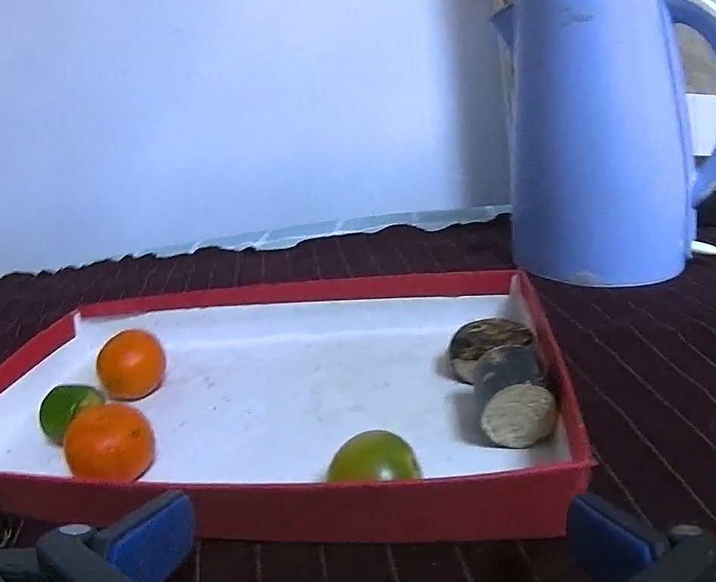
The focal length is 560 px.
Report the depth value at the green fruit at (374,457). [millimetres] Digits only.
190

Would you say the surface at (468,117) sits under 600mm away from the camera?
Nope

What is the depth value of the tray at (385,507), in millimetres? Digits only.
176

Estimate the distance from the camera to the surface at (620,115). [millimetres] Digits only.
367

Need to know if the surface at (174,203) is further from the camera than the surface at (105,511).
Yep

